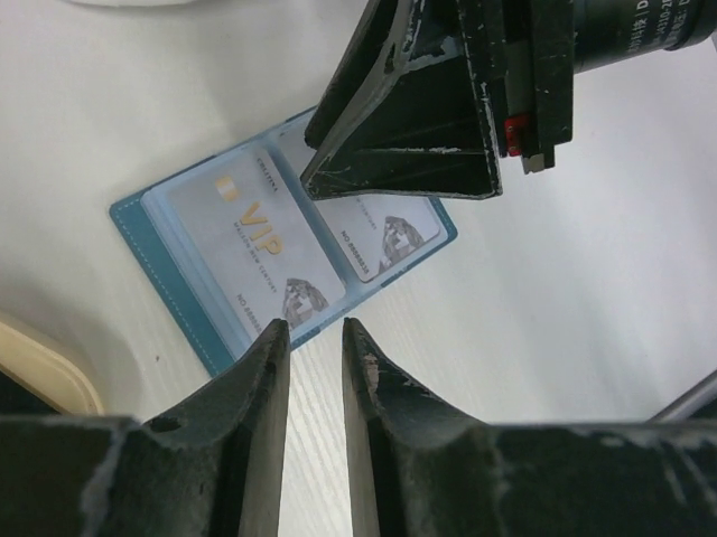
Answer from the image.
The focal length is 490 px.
Sliding the silvery credit card seen at (242, 218) straight sideways out of the frame, which way is the shorter trip, left or right?
left
Would a gripper entering from the right border of the photo reach the blue card holder seen at (164, 237) sooner than one entering from the left border?
no
